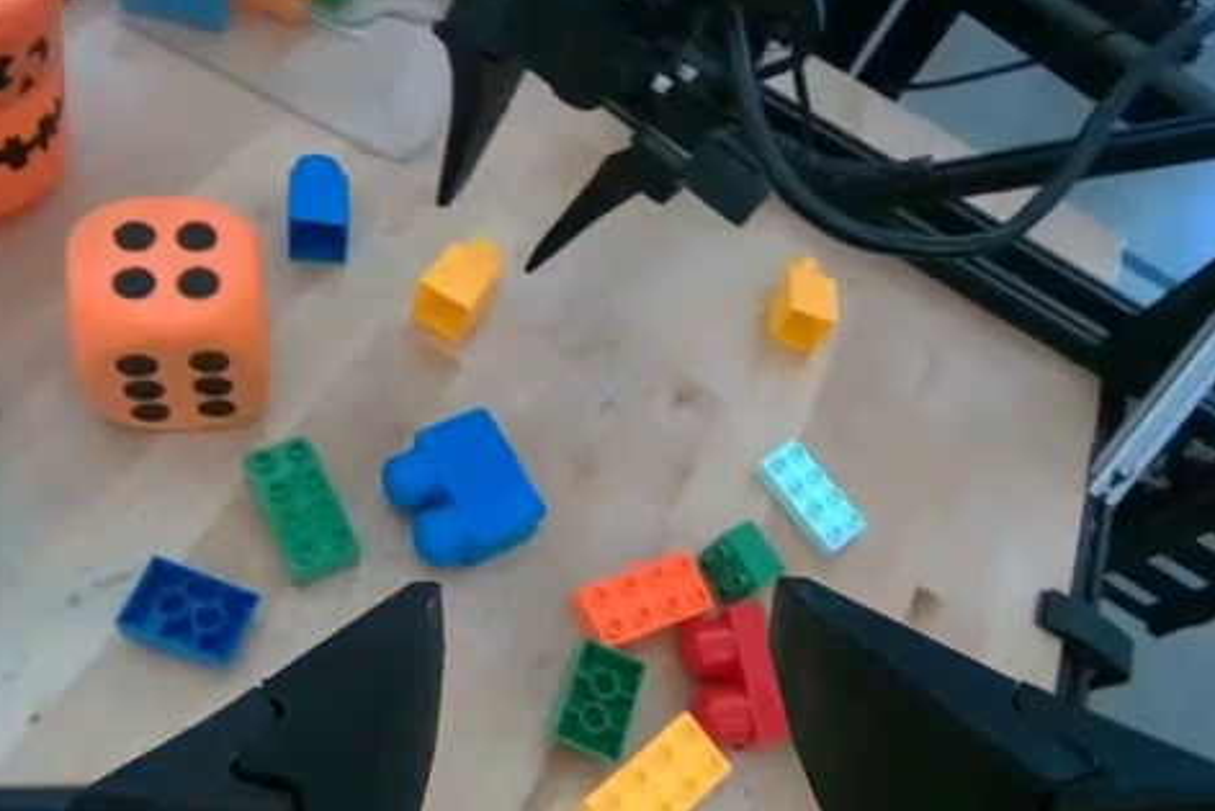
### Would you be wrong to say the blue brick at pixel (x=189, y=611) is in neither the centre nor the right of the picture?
no

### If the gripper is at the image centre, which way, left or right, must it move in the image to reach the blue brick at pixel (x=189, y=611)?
left

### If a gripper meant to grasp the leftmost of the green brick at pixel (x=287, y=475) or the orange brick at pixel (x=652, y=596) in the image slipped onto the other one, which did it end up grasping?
the orange brick

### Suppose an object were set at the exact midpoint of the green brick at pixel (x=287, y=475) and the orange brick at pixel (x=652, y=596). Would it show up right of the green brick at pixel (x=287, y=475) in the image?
yes

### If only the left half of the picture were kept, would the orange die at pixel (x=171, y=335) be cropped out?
no

